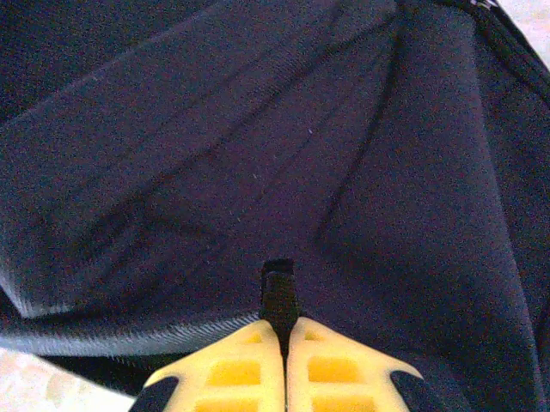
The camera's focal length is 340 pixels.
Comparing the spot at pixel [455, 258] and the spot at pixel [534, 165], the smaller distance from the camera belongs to the spot at pixel [455, 258].
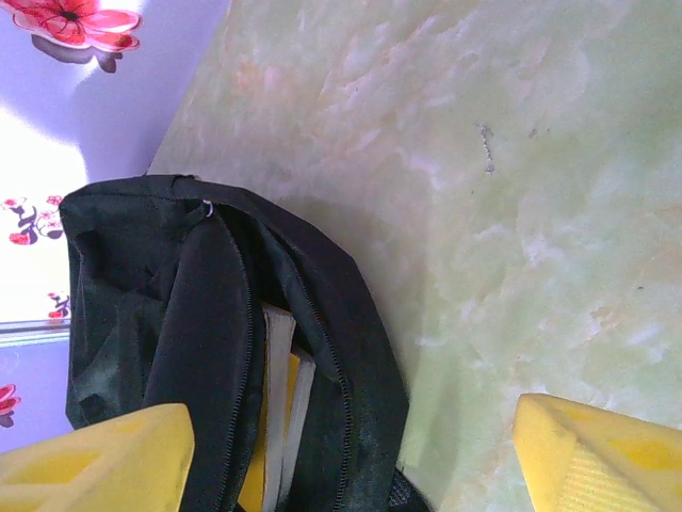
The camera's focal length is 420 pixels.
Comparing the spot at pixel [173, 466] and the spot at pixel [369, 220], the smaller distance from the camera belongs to the spot at pixel [173, 466].
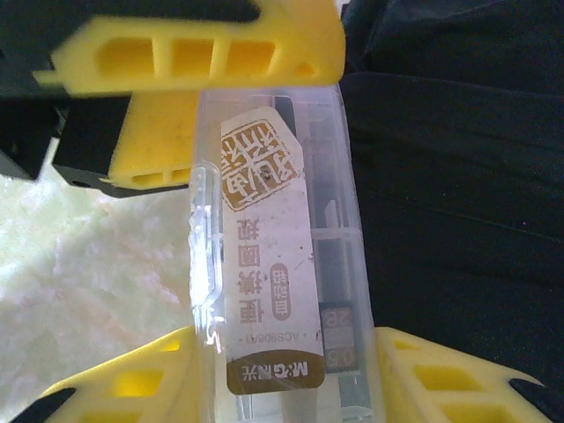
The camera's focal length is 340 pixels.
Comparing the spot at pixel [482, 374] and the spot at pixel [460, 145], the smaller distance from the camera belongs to the spot at pixel [482, 374].
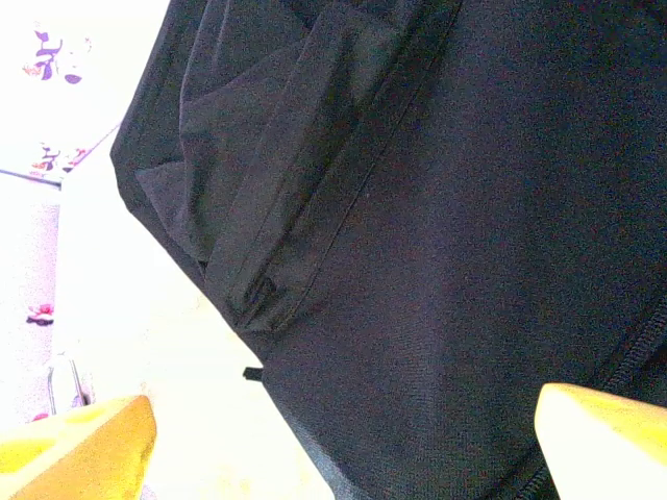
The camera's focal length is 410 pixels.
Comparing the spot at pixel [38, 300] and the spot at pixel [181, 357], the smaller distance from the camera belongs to the spot at pixel [181, 357].
